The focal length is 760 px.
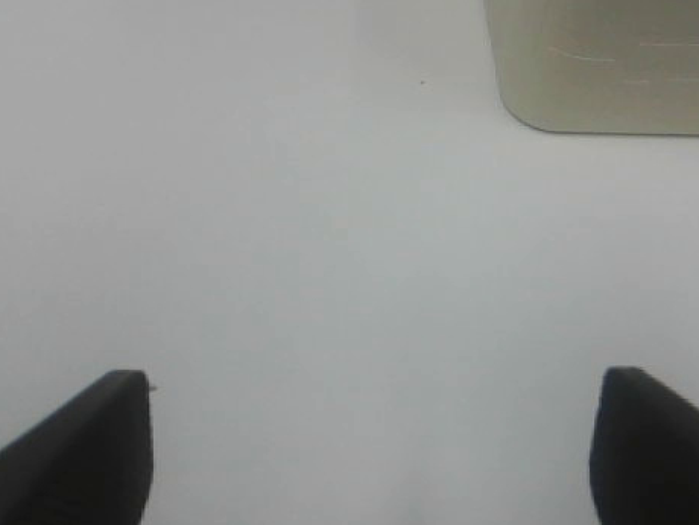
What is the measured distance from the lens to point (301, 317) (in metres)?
0.368

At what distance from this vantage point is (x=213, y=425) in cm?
34.0

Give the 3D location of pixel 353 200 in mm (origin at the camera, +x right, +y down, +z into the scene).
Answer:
(2, -33, 403)

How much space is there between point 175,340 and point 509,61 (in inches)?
9.20

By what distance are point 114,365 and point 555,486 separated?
0.663ft

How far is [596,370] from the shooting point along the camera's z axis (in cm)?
36.0

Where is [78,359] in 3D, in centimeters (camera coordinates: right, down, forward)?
(-12.2, 4.4, 35.2)

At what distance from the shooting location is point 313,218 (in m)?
0.396

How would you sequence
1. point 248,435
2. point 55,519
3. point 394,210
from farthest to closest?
point 394,210 → point 248,435 → point 55,519

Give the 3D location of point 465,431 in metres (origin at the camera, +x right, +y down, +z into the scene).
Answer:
(0.052, 0.075, 0.342)

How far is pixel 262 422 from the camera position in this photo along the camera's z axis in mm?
341

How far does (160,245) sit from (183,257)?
0.014 metres

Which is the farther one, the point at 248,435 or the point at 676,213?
the point at 676,213

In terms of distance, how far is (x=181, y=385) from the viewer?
348mm

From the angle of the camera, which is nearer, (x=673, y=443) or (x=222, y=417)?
(x=673, y=443)

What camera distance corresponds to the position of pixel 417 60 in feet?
1.501

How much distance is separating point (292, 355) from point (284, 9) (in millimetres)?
233

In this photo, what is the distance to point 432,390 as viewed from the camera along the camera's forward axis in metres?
0.352

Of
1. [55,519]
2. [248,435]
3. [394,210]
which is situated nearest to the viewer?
[55,519]

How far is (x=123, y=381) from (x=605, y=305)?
311 millimetres

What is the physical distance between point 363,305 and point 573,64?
0.536 feet

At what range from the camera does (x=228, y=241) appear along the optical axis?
387 mm
